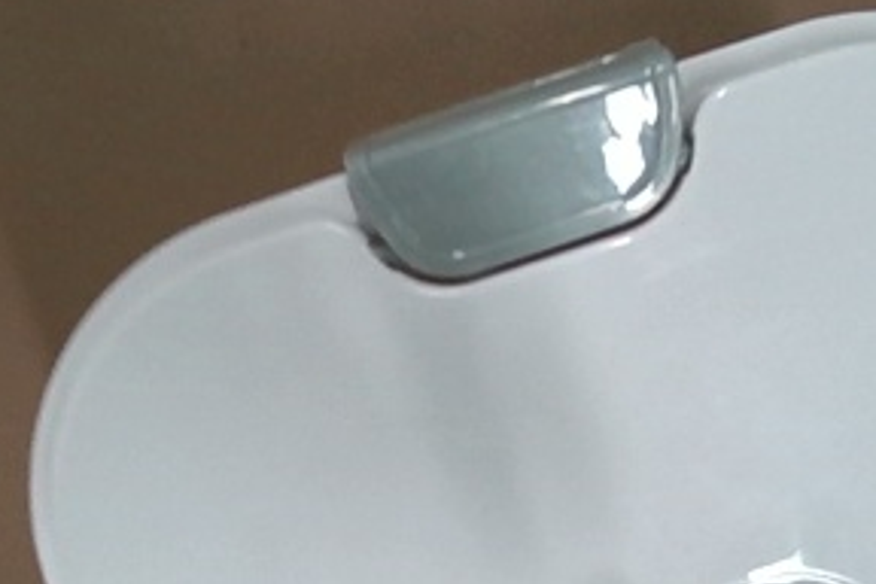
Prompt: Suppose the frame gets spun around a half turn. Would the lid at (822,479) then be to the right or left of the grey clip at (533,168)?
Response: left

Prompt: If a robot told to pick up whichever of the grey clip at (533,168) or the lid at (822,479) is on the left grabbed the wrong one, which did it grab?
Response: the lid

